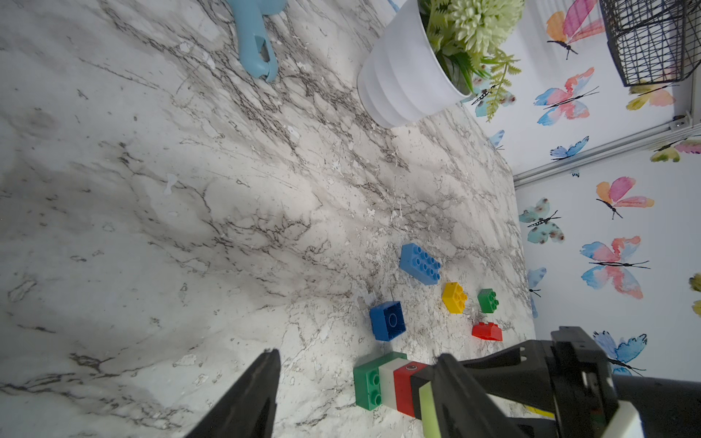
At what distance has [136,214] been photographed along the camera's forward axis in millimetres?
161

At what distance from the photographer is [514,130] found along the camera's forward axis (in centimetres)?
71.9

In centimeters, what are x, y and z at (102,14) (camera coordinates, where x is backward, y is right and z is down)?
(-17.2, -17.6, -13.7)

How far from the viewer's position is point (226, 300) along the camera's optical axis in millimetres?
186

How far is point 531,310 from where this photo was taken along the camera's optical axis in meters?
0.66

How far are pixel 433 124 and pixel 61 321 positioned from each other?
54.2cm

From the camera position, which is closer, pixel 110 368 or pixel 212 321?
pixel 110 368

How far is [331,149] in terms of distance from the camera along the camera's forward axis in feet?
0.96

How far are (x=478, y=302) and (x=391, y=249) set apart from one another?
0.823 feet

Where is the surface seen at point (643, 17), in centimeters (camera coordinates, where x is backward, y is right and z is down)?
(-41.1, 48.6, -32.4)

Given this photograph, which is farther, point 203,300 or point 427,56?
point 427,56

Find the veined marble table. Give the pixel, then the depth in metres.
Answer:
(190, 227), 0.180 metres

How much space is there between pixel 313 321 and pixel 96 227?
165mm

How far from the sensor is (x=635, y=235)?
62.5cm

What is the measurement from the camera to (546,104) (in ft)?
2.09

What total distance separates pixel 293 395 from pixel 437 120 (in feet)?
1.69

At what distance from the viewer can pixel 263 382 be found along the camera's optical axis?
0.263 feet

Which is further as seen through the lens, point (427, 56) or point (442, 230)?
point (442, 230)
